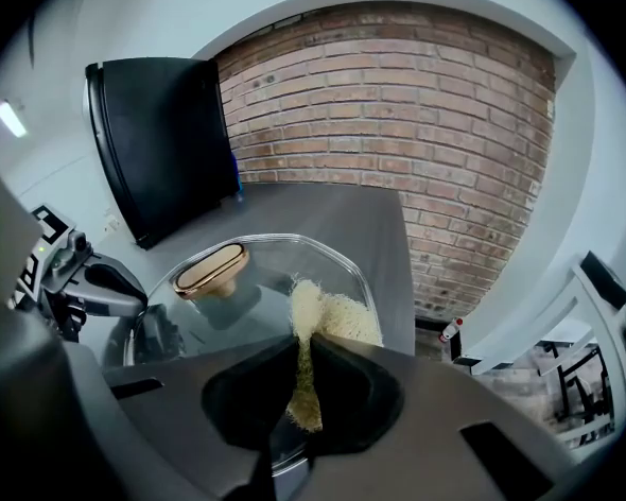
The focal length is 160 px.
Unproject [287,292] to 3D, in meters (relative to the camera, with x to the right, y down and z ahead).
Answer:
(-0.031, 0.051, 0.186)

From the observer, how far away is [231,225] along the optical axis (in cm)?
35.4

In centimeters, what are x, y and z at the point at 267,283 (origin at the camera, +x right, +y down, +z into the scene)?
(-5.8, 4.3, 19.8)

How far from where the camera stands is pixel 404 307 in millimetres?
158

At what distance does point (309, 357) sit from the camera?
0.10 metres

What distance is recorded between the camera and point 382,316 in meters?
0.15

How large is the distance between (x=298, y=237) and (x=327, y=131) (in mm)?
480

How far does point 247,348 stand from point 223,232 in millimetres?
315

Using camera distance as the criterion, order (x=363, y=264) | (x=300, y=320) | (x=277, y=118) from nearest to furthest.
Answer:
(x=300, y=320), (x=363, y=264), (x=277, y=118)

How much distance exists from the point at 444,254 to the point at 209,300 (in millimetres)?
799

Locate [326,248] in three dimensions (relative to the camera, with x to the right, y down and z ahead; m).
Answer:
(0.020, -0.002, 0.241)

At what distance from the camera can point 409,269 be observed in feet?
0.68

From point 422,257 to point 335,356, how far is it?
723 mm

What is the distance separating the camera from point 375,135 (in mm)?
456

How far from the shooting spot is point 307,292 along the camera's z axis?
0.392 feet

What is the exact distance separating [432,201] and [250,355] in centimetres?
67.4

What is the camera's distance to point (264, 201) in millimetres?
483

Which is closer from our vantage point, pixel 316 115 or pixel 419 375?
pixel 419 375

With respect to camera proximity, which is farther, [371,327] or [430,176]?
[430,176]

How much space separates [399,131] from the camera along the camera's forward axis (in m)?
0.42

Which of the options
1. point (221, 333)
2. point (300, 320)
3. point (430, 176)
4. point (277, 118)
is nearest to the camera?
point (300, 320)

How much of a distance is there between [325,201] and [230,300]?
361 mm

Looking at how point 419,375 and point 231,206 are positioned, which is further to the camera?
point 231,206
